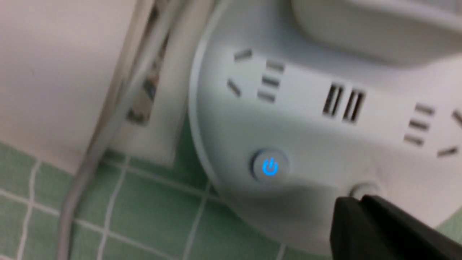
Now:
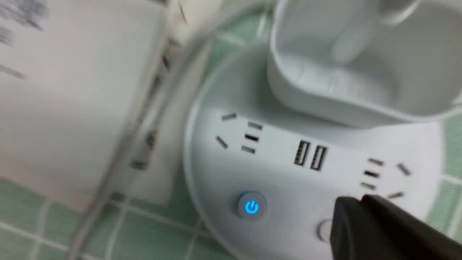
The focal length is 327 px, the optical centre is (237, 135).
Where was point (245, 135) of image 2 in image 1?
[263, 78]
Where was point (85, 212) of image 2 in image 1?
[75, 173]
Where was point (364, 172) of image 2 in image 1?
[409, 123]
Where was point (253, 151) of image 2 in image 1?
[272, 99]
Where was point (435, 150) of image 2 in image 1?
out of view
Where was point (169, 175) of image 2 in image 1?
[172, 131]
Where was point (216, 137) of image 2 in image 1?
[227, 82]
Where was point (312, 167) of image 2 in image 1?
[344, 118]
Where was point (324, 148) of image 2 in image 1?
[360, 94]
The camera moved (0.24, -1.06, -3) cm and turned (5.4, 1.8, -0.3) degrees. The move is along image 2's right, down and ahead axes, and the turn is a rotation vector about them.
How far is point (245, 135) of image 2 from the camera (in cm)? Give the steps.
Match in image 1: (263, 78)
Lens distortion: small
Corrected for the turn = (263, 78) rotated by (-5.4, -1.8, 0.3) degrees = (253, 110)
Parallax in y = 110 - 135 = -25 px
Pixels from centre = 110 - 135 = -25 px
Depth = (focal length * move down - pixels from centre * move ahead) / parallax = (327 * (-1.06) - (-25) * (-3)) / (-25) = (-346.62 - 75) / (-25) = -421.62 / (-25) = 16.9 cm
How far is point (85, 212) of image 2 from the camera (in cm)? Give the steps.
Match in image 1: (75, 173)
Lens distortion: small
Corrected for the turn = (75, 173) rotated by (-5.4, -1.8, 0.3) degrees = (59, 205)
Parallax in x = 59 - 85 = -26 px
Pixels from centre = 59 - 237 = -178 px
Depth = (focal length * move right - pixels from centre * move ahead) / parallax = (327 * 0.24 - (-178) * (-3)) / (-26) = (78.48 - 534) / (-26) = -455.52 / (-26) = 17.5 cm
